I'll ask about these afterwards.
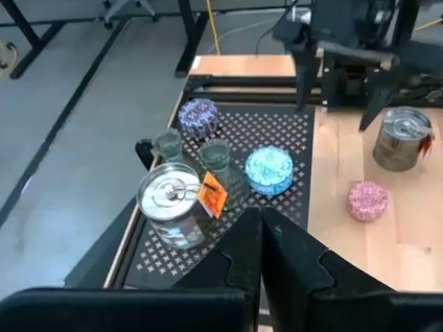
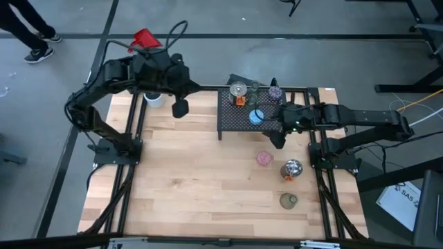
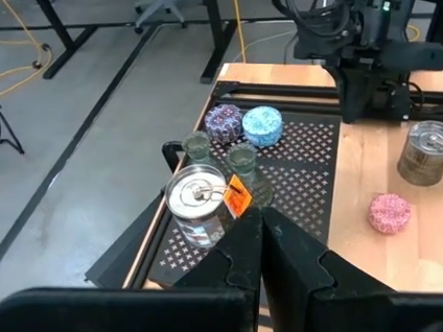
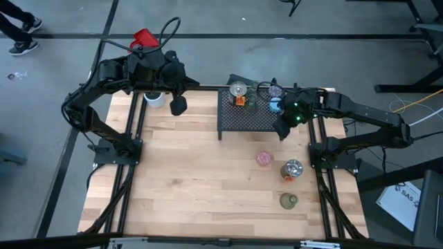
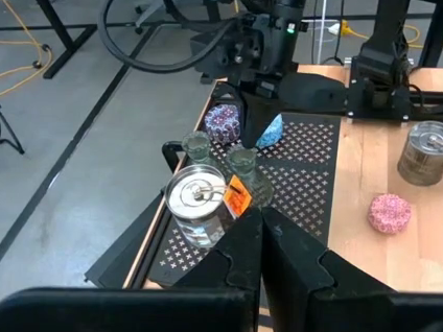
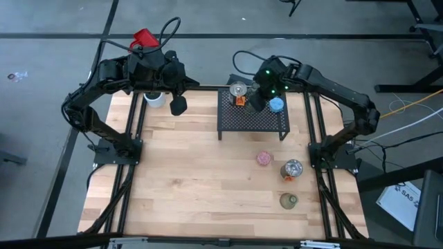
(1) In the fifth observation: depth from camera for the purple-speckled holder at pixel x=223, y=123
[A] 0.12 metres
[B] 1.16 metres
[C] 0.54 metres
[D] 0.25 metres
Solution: [C] 0.54 metres
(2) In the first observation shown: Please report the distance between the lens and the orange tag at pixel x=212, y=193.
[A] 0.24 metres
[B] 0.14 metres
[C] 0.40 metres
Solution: [C] 0.40 metres
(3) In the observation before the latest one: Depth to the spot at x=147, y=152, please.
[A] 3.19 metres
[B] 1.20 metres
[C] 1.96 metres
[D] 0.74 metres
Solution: [C] 1.96 metres
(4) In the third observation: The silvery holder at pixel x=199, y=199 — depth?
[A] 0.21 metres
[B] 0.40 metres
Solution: [B] 0.40 metres
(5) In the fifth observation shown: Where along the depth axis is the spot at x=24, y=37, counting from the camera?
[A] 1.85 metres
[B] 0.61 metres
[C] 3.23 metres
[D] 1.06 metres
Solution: [C] 3.23 metres
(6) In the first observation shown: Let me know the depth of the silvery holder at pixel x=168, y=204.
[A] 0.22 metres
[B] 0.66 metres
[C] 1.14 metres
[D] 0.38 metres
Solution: [D] 0.38 metres
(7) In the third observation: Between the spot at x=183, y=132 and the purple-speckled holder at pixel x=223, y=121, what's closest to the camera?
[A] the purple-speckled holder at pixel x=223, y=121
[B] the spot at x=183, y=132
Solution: [A] the purple-speckled holder at pixel x=223, y=121
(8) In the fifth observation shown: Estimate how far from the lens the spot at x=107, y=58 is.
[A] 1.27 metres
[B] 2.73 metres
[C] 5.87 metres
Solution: [B] 2.73 metres
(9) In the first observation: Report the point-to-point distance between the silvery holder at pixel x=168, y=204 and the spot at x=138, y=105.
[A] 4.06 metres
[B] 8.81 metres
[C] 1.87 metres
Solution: [C] 1.87 metres
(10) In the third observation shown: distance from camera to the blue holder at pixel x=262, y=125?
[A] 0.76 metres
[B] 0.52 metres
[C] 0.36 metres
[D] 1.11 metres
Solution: [B] 0.52 metres
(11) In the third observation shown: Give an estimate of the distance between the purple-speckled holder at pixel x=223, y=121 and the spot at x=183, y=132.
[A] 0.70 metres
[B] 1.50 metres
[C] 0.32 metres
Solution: [B] 1.50 metres
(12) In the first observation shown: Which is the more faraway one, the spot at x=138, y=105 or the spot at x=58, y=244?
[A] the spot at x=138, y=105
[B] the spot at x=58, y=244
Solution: [A] the spot at x=138, y=105
